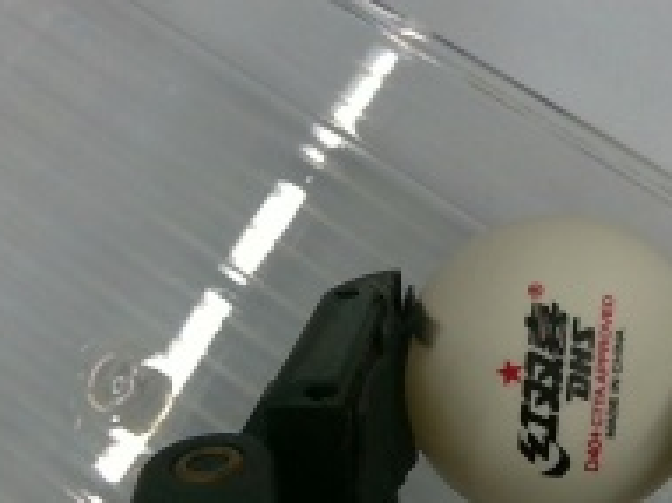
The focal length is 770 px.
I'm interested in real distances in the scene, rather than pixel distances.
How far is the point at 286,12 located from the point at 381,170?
0.046m

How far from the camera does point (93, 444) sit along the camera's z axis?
185 millimetres

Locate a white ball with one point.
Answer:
(557, 367)

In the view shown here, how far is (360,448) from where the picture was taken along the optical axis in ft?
0.246

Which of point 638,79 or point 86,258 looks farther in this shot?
point 86,258

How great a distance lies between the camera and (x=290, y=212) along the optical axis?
7.24 inches

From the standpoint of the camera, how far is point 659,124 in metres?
0.169

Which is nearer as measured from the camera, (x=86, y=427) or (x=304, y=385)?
(x=304, y=385)

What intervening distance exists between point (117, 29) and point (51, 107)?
2.4 centimetres

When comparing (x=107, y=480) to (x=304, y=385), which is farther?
(x=107, y=480)

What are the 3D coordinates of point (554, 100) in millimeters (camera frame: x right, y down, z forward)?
(51, -36, 176)

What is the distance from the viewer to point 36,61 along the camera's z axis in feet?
0.668

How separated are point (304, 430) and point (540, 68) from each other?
13.1 cm

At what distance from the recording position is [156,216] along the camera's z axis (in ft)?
0.625

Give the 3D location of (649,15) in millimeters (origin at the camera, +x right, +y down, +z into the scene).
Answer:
(74, -56, 174)

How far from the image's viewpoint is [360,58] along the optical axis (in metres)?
0.187

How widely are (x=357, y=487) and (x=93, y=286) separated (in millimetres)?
131

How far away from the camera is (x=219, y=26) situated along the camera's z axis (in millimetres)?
196
